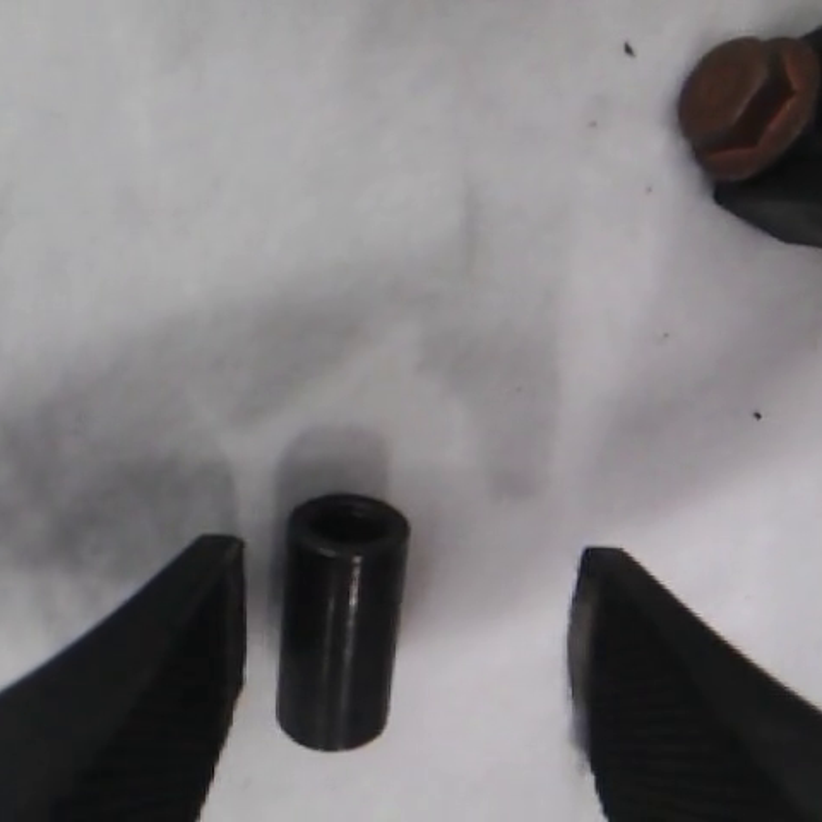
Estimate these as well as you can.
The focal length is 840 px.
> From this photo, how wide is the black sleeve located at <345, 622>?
Approx. 1.6 cm
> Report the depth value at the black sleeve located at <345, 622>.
Approx. 11.1 cm
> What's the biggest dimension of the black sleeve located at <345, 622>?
Approx. 3.5 cm
